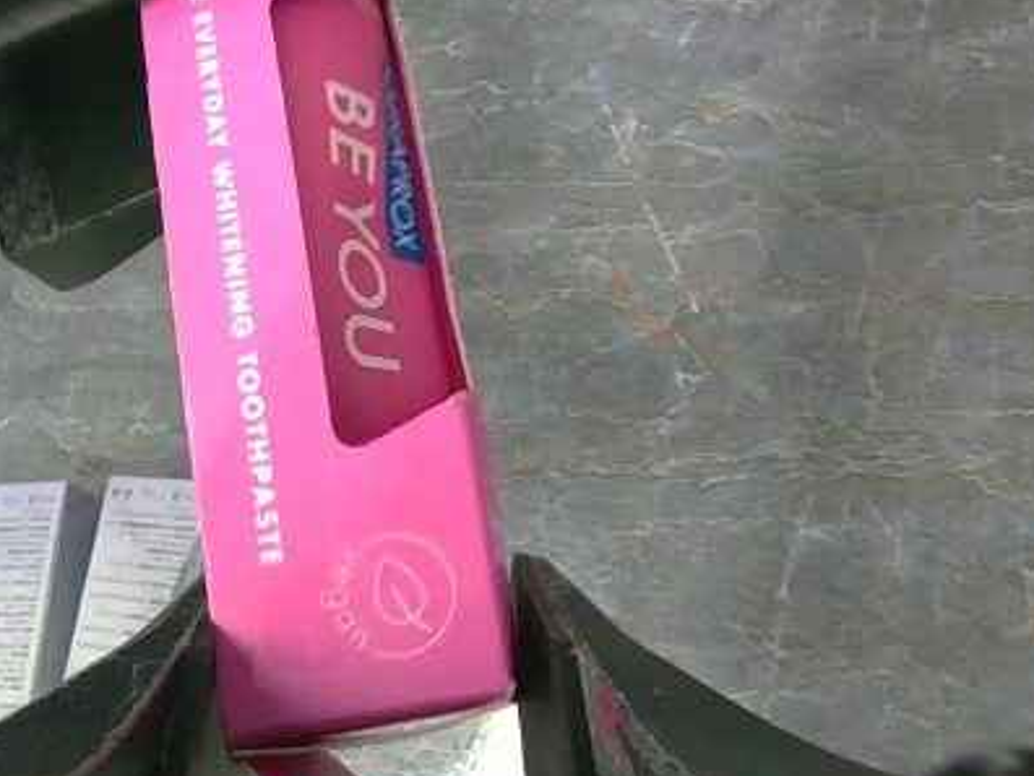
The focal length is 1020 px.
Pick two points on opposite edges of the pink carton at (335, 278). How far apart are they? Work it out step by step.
Real size ≈ 3.7 cm
Edges: (174, 299), (442, 265)
Apparent size = √((442 − 174)² + (299 − 265)²) = 270 px
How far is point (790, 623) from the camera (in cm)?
29.3
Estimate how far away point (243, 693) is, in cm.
11.1
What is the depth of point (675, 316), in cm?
33.6
